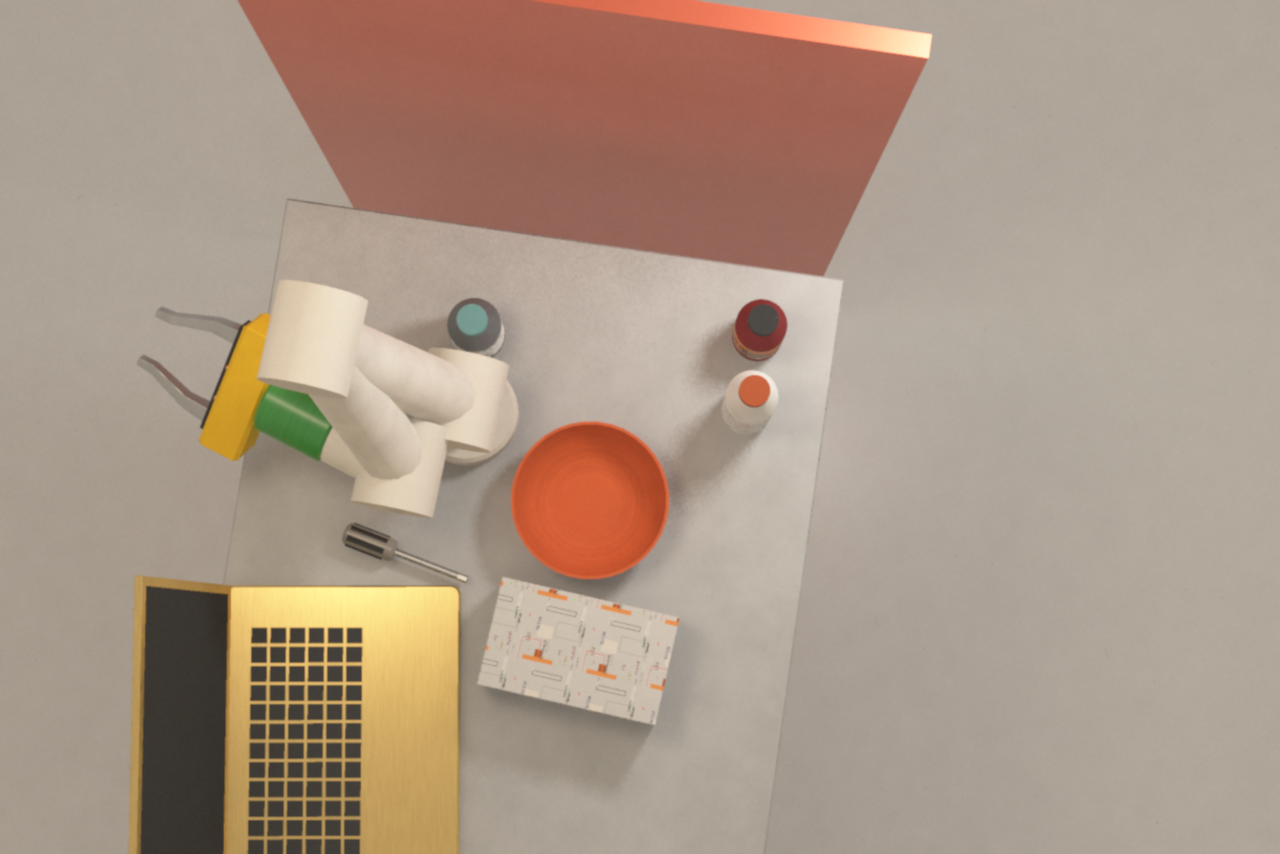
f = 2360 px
Taking depth into account, the box near x=578, y=651 and point x=299, y=688 are twenty-nine centimetres apart.
Seen from the camera, the bowl near x=590, y=500 lies at a depth of two hundred thirty-nine centimetres.
From where the picture was taken, point x=223, y=280 is about three hundred thirty-five centimetres away.
Measured from the camera, point x=299, y=688 is two hundred thirty-five centimetres away.
